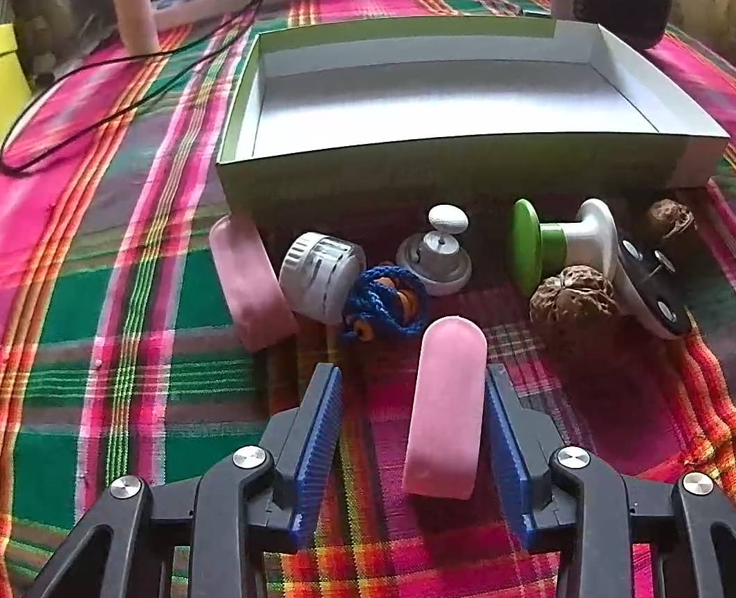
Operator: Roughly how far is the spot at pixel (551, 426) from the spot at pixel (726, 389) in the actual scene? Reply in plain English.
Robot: approx 9.3 cm
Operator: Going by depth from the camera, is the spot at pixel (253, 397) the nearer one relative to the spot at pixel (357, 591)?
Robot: Nope.
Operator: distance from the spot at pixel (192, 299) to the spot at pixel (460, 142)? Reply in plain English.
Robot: Somewhere around 11.6 cm.
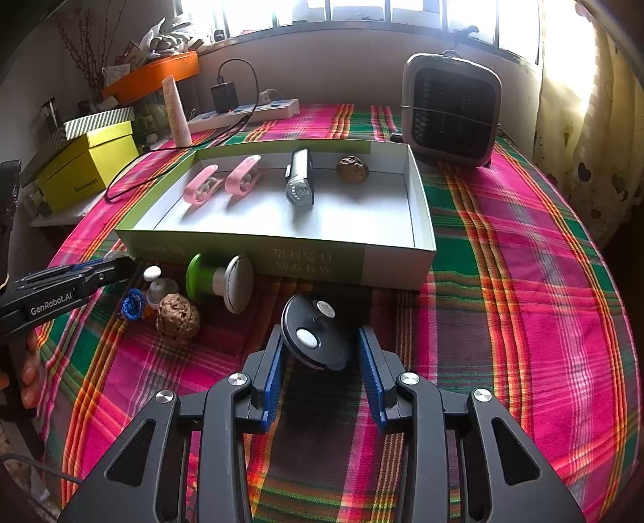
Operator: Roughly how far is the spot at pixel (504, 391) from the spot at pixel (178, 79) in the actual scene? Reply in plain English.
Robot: approx 76.6 cm
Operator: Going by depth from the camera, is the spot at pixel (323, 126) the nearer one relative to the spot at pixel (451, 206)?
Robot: Nope.
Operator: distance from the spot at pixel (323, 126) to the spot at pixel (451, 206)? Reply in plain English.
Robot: Somewhere around 26.0 cm.
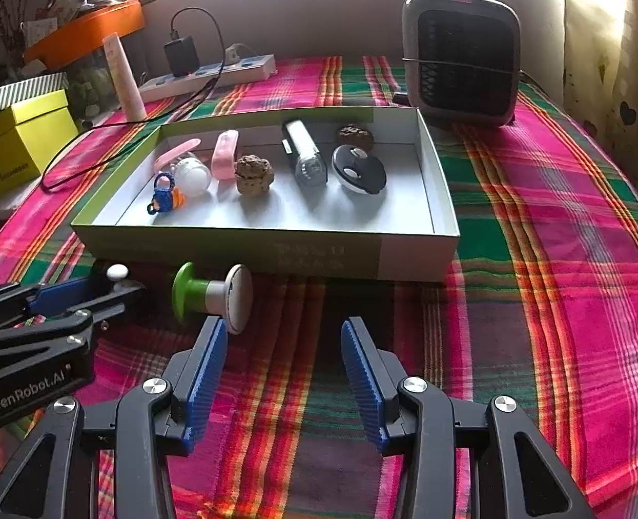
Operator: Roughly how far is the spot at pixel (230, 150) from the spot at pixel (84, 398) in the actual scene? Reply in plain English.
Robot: approx 20.3 cm
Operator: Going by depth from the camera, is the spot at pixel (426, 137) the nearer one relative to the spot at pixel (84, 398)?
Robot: Nope.
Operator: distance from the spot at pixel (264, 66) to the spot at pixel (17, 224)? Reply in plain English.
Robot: Somewhere around 41.0 cm.
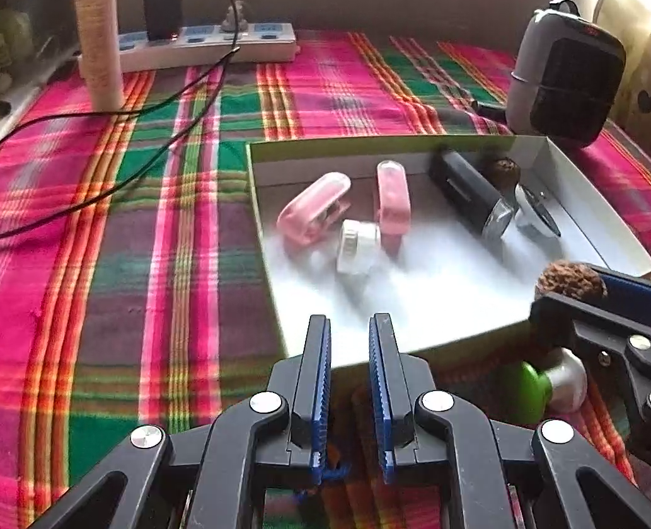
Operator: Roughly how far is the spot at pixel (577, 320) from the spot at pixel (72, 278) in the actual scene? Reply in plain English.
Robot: approx 24.6 cm
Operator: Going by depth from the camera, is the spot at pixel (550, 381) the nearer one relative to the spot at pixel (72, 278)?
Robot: Yep.
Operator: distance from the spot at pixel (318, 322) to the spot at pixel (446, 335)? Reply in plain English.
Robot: Somewhere around 10.1 cm.
